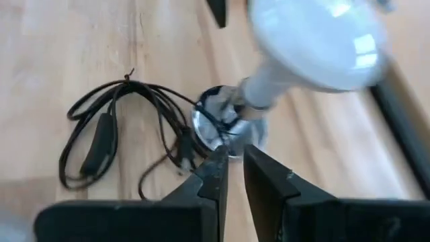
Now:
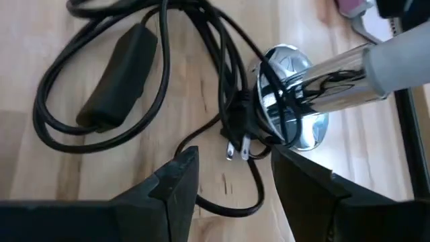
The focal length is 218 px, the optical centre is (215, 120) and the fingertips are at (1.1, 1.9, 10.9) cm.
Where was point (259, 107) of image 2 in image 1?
[195, 137]
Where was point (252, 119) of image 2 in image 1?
[190, 146]
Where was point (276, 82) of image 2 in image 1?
[210, 116]
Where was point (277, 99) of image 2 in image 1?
[215, 127]
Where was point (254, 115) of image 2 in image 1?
[193, 144]
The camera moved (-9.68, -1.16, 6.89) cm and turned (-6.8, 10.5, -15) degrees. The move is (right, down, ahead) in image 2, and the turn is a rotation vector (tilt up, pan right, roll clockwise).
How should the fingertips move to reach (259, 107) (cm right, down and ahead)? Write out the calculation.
In image 1: (195, 137)
Lens distortion: small
Without the rotation = (195, 137) rotated by (6.8, -10.5, 15) degrees = (154, 100)
Shift in x = 154 - 259 = -105 px
Pixels from centre = 154 - 215 = -61 px
Depth = (focal length × move right - pixels from centre × move ahead) / shift = (218 × (-9.68) - (-61) × 6.89) / (-105) = (-2110.24 - (-420.29)) / (-105) = -1689.95 / (-105) = 16.1 cm
Right of the camera = (x - centre x) × depth / focal length = (259 - 215) × 16.1 / 218 = 3.2 cm
Down from the camera = (y - centre y) × depth / focal length = (107 - 120) × 16.1 / 218 = -1.0 cm
Offset = (right, down, depth) - fingertips = (3.2, -1.0, 16.1) - (1.1, 1.9, 10.9) = (2.1, -2.9, 5.2) cm
If I closed now, would that point be between the fingertips? no
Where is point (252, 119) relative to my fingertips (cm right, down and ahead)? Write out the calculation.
In image 1: (190, 146)
Lens distortion: small
Without the rotation = (190, 146) rotated by (6.8, -10.5, 15) degrees = (146, 108)
Shift in x = 146 - 252 = -106 px
Pixels from centre = 146 - 215 = -69 px
Depth = (focal length × move right - pixels from centre × move ahead) / shift = (218 × (-9.68) - (-69) × 6.89) / (-106) = (-2110.24 - (-475.41)) / (-106) = -1634.83 / (-106) = 15.4 cm
Right of the camera = (x - centre x) × depth / focal length = (252 - 215) × 15.4 / 218 = 2.6 cm
Down from the camera = (y - centre y) × depth / focal length = (119 - 120) × 15.4 / 218 = -0.1 cm
Offset = (right, down, depth) - fingertips = (2.6, -0.1, 15.4) - (1.1, 1.9, 10.9) = (1.5, -2.0, 4.5) cm
If I closed now, would that point be between the fingertips? no
